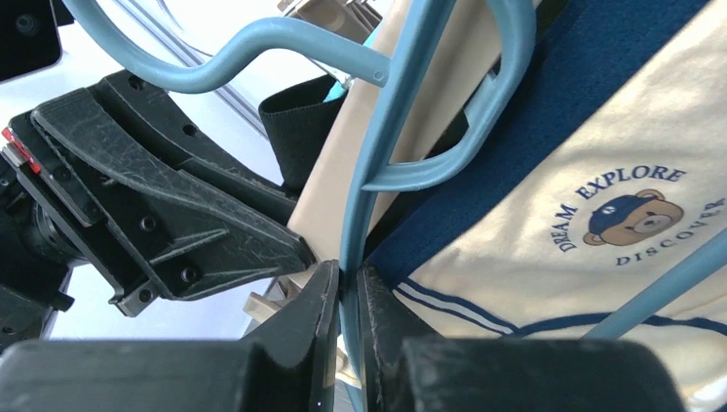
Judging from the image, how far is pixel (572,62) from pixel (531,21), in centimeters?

2.3

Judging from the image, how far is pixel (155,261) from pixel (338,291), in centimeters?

10.6

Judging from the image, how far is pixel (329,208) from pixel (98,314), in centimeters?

84.4

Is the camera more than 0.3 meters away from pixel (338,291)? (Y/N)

N

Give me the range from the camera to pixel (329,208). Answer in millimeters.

147

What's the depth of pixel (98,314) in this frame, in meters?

0.794

